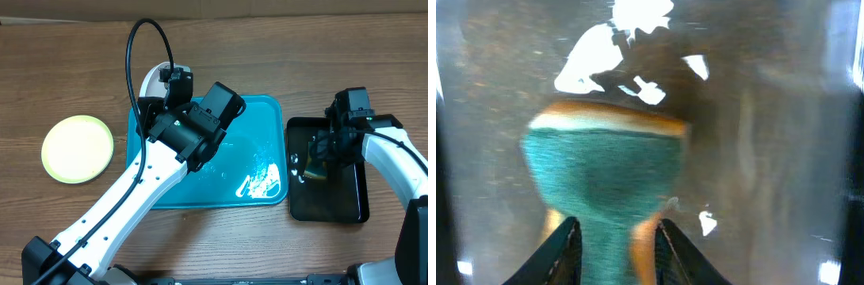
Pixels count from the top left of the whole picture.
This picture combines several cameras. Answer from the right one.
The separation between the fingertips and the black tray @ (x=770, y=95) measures 8.0 cm.
